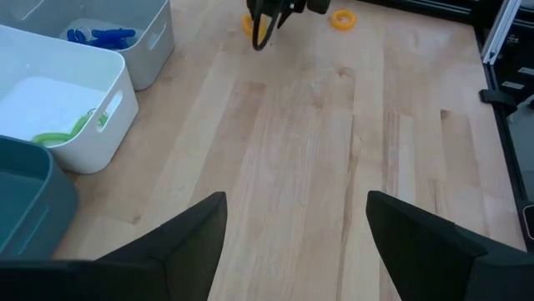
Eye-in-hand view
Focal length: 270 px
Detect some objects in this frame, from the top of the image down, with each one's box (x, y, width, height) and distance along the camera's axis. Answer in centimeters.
- white plastic bin: [0, 0, 174, 90]; 36.7 cm
- white plastic bin: [0, 25, 139, 148]; 37.8 cm
- blue object: [67, 28, 69, 22]; 40.6 cm
- green object: [32, 109, 76, 37]; 33.1 cm
- teal plastic bin: [0, 135, 78, 124]; 23.9 cm

